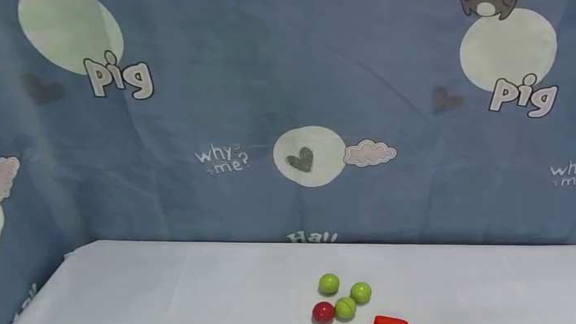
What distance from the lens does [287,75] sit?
2.041 ft

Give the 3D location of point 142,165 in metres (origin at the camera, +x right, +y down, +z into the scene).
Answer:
(-0.239, 0.006, 0.732)

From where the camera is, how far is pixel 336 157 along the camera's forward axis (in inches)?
27.09

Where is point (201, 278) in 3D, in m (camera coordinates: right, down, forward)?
(-0.142, 0.221, 0.711)

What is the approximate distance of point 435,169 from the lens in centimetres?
68.9

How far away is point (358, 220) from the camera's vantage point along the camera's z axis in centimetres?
77.1

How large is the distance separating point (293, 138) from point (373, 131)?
0.446 ft

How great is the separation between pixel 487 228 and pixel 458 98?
1.067ft

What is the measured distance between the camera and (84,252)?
2.639 ft

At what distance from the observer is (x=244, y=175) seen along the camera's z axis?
0.716 meters

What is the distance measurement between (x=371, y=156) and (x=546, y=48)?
32.6 cm

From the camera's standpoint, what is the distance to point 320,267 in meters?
0.725

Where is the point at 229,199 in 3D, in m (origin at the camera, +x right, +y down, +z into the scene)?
(-0.101, 0.075, 0.747)

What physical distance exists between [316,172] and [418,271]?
10.84 inches

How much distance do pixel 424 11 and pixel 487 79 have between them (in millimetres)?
152

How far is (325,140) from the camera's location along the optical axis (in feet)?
2.174

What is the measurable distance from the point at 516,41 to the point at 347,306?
50.6 cm

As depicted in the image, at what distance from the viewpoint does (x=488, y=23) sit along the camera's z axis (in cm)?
51.9
